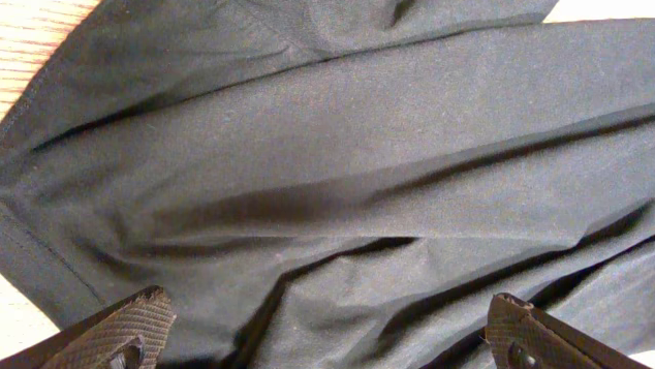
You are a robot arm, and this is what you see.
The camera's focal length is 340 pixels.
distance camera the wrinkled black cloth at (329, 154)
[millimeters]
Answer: 198 millimeters.
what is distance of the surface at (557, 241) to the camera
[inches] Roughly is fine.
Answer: 10 inches.
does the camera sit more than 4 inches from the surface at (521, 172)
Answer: Yes.
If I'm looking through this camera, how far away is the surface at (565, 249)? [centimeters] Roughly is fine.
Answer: 27 centimeters.
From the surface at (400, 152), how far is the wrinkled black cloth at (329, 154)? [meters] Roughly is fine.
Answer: 0.05 meters.
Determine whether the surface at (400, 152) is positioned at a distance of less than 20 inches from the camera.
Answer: Yes.
